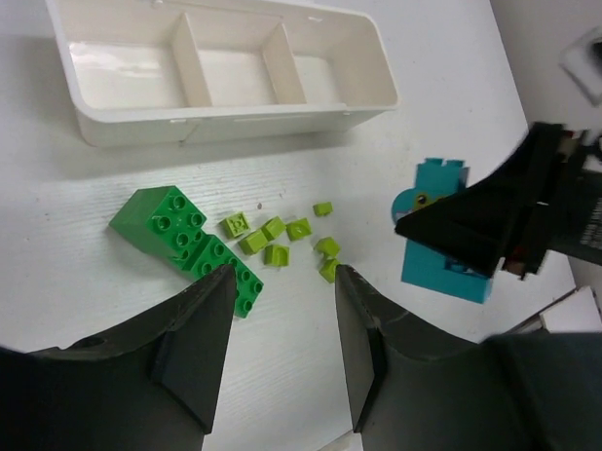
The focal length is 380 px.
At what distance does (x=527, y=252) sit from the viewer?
234 mm

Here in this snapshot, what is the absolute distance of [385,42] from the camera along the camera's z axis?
474 millimetres

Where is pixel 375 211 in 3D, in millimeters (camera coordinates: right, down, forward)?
(78, -14, 400)

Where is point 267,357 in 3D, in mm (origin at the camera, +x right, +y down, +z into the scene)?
(-26, 103, 298)

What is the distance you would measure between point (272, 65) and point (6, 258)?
0.834ft

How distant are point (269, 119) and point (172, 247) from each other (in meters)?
0.123

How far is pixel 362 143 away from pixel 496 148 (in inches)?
11.23

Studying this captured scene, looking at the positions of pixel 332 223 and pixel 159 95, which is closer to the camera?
pixel 159 95

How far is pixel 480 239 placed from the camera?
251 millimetres

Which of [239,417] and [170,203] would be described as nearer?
[170,203]

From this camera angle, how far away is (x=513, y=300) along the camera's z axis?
1.690ft

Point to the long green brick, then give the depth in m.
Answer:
(184, 236), 0.234 m

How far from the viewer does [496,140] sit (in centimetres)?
58.1

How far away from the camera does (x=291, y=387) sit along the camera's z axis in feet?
0.998

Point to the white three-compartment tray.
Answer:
(236, 123)

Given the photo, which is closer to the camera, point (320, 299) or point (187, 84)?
point (187, 84)

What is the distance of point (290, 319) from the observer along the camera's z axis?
0.317 meters

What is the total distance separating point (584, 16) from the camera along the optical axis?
610 mm

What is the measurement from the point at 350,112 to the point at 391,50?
20.7cm
